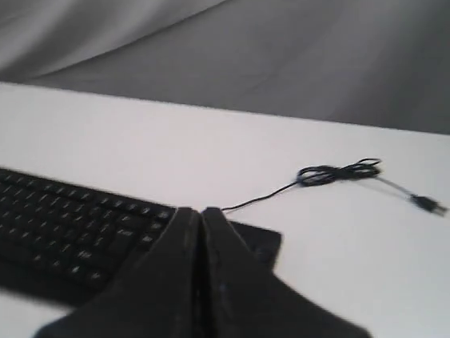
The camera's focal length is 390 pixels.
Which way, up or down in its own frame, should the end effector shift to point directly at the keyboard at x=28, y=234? down
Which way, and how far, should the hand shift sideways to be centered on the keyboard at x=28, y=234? left by 7.1 in
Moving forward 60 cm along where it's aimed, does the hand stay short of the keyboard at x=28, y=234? no
